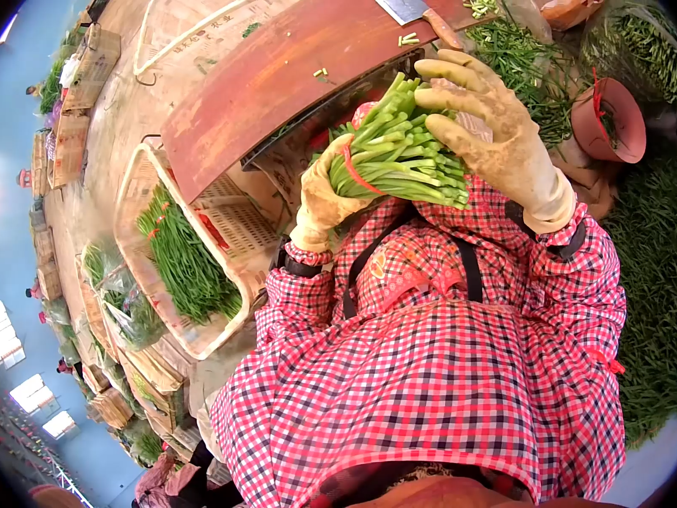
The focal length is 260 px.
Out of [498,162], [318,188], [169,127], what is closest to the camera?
[498,162]

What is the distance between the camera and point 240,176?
3.125 ft

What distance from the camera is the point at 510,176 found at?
0.537 ft

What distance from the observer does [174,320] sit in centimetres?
83.6

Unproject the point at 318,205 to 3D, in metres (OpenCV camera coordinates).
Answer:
(-0.029, -0.069, 0.364)

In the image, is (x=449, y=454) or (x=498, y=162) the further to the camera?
(x=498, y=162)

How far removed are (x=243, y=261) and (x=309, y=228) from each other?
379 millimetres

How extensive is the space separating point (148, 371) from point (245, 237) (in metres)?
1.099

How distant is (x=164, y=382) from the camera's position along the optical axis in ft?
3.576

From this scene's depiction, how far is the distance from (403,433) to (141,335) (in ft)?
3.459

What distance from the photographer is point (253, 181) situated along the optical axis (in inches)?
36.87

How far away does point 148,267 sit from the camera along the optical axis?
860mm

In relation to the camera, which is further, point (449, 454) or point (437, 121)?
point (437, 121)

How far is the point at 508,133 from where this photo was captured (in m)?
0.145

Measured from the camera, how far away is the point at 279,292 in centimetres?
39.8

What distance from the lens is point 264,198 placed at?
0.924 m

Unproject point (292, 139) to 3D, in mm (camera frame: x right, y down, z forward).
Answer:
(-146, -364, 769)

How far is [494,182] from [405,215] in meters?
0.267

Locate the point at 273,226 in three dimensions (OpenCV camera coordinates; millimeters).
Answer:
(-244, -101, 958)

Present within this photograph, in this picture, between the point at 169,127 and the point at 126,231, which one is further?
the point at 126,231

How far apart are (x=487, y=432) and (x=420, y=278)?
0.675 ft

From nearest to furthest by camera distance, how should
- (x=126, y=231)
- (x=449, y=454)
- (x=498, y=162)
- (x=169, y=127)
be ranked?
(x=449, y=454), (x=498, y=162), (x=169, y=127), (x=126, y=231)

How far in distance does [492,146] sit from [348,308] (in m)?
0.311
